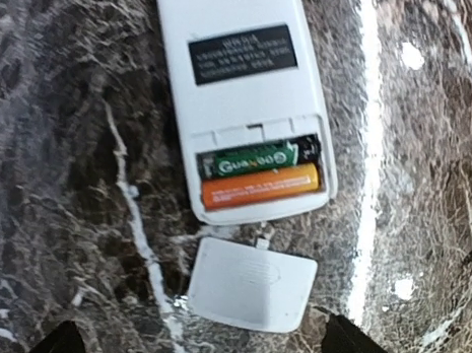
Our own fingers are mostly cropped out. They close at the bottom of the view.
Quick sanity check: is the small dark label closer than 13 centimeters to the end effector tips? Write 1 for yes and 0 for no.
1
